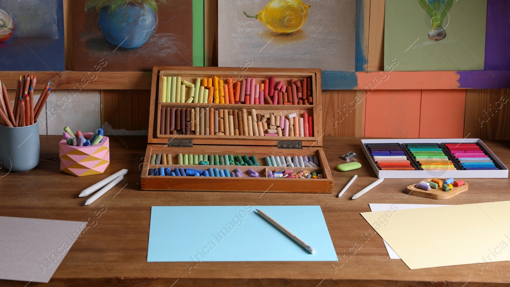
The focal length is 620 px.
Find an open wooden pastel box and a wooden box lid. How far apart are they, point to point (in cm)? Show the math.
Open wooden pastel box: at (235, 128), depth ≈ 119.1 cm
Wooden box lid: at (258, 108), depth ≈ 120.8 cm
Offset in the image plane ≈ 5.8 cm
Depth offset = 120.8 - 119.1 = 1.7 cm
Distance = √(offset in the image plane² + depth offset²) = √(5.8² + 1.7²) = 6.0 cm
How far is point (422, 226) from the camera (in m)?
0.959
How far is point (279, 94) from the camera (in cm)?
121.7
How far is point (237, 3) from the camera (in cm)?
123.6
